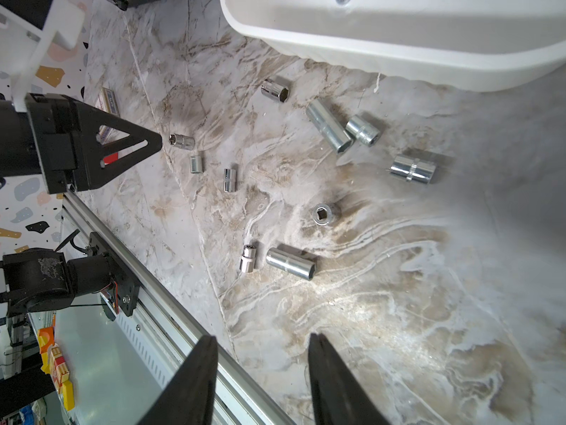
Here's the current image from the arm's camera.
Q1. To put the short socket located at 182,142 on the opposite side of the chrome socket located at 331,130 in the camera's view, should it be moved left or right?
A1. right

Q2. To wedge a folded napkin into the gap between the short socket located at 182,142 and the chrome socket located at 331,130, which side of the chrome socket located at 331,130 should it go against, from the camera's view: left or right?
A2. left

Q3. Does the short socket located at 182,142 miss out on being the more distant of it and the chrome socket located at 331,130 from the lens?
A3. no

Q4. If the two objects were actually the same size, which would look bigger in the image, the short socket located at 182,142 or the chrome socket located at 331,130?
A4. the chrome socket

